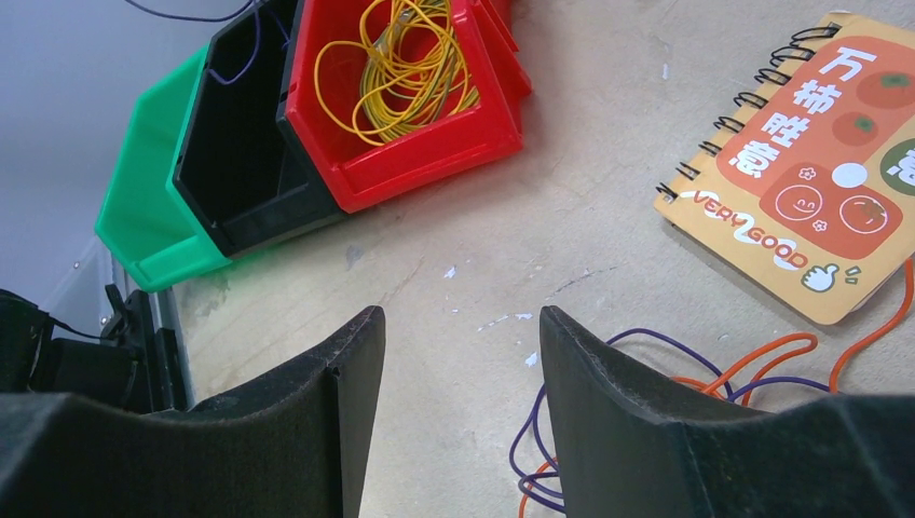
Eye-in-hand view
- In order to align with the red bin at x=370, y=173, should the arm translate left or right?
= left
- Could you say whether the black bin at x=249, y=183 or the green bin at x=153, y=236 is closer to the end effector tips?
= black bin
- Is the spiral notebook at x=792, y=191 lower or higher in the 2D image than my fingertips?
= higher
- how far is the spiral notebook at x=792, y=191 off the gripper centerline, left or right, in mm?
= right by 123
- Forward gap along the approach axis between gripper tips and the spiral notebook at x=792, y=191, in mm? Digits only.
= 48
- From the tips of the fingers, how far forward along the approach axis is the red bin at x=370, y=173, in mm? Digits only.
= 128
